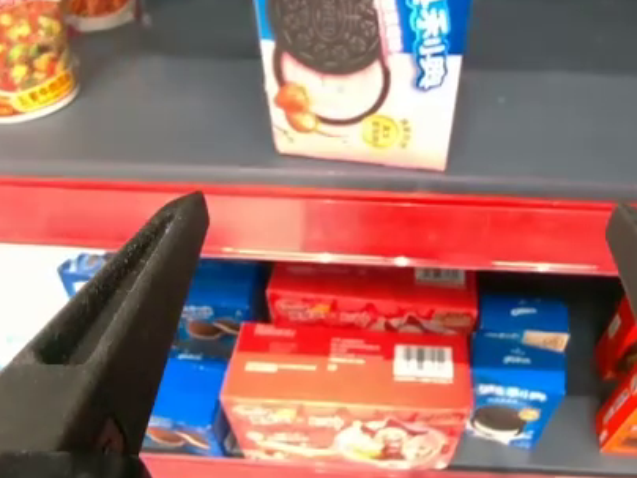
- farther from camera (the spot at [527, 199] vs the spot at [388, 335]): The spot at [388, 335].
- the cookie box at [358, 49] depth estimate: 0.245 m.
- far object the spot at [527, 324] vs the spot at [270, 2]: The spot at [527, 324].
